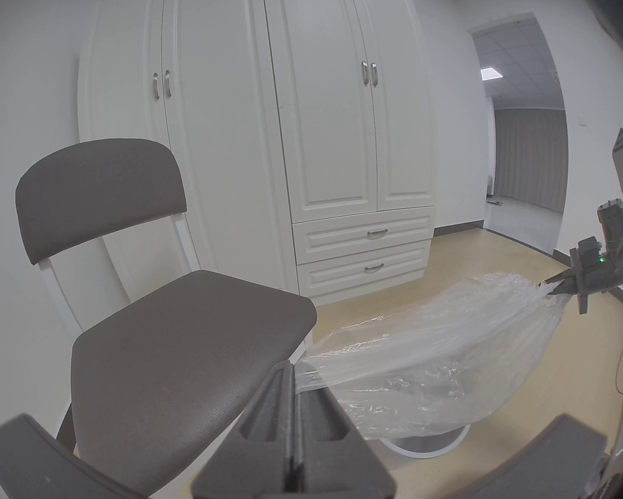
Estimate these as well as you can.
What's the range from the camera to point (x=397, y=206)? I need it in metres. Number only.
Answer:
0.906
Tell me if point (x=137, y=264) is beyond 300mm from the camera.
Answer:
yes
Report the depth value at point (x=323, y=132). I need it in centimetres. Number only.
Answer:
69.8
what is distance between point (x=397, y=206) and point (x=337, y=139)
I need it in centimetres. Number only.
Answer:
42.2
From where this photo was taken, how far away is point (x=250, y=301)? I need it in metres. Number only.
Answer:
0.325
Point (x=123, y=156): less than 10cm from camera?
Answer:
no
